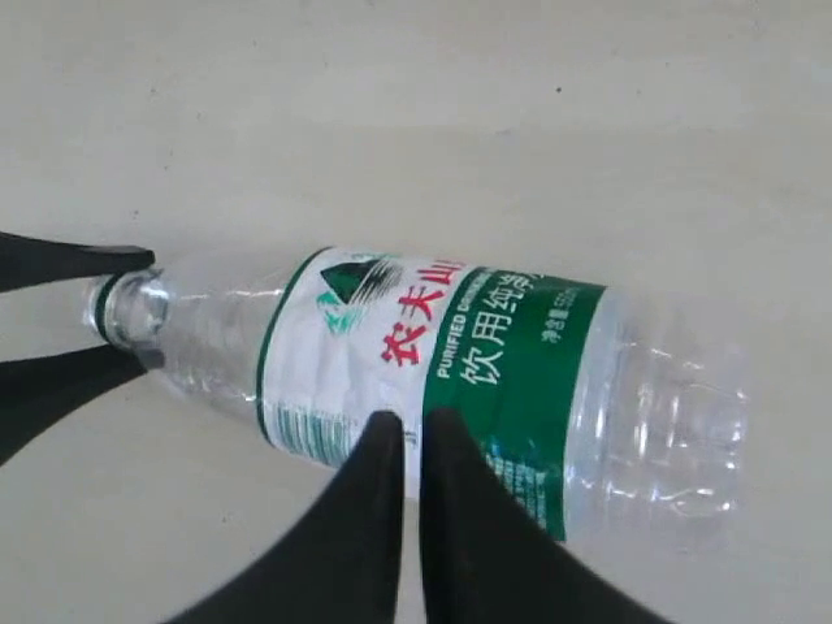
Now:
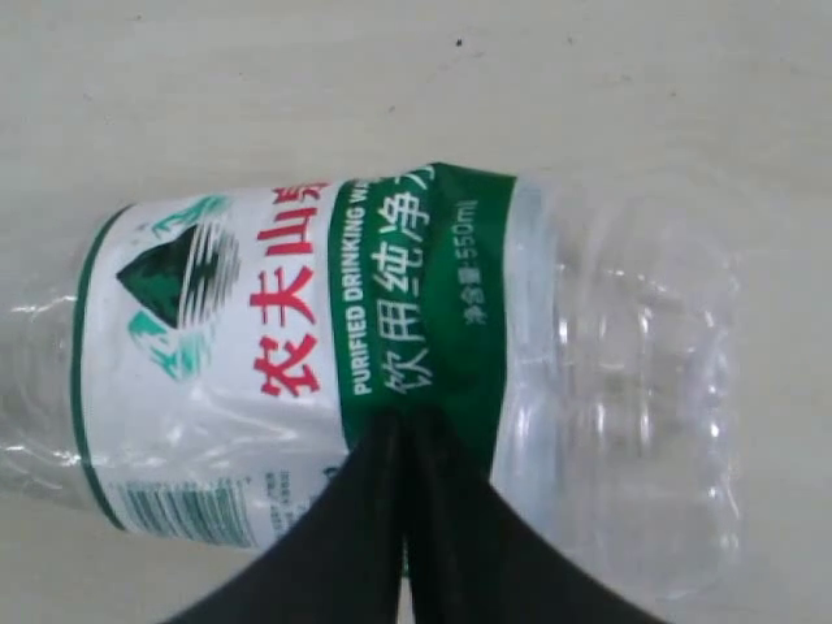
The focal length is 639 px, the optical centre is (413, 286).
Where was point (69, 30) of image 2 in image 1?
[320, 109]
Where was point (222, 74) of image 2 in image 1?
[425, 144]
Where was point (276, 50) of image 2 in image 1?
[464, 130]
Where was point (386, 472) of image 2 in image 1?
on the gripper
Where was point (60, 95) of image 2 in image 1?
[310, 151]
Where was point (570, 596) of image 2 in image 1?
on the gripper
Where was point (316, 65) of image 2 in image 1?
[492, 142]
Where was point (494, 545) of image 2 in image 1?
on the gripper
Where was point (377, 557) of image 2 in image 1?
on the gripper
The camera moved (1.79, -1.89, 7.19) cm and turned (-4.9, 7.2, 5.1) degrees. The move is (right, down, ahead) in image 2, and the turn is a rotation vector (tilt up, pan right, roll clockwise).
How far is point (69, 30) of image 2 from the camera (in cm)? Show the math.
In image 1: (320, 109)
Lens distortion: small
With the camera's turn undone = (320, 109) rotated by (4.9, -7.2, -5.1) degrees = (213, 56)
Parallax in x = 213 - 69 = 144 px
Pixels from centre = 213 - 413 = -200 px
Depth = (focal length * move right - pixels from centre * move ahead) / parallax = (639 * 1.79 - (-200) * 7.19) / 144 = (1143.81 - (-1438)) / 144 = 2581.81 / 144 = 17.9 cm
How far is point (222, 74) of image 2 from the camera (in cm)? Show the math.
In image 1: (425, 144)
Lens distortion: small
With the camera's turn undone = (425, 144) rotated by (4.9, -7.2, -5.1) degrees = (328, 87)
Parallax in x = 328 - 222 = 106 px
Pixels from centre = 328 - 413 = -85 px
Depth = (focal length * move right - pixels from centre * move ahead) / parallax = (639 * 1.79 - (-85) * 7.19) / 106 = (1143.81 - (-611.15)) / 106 = 1754.96 / 106 = 16.6 cm
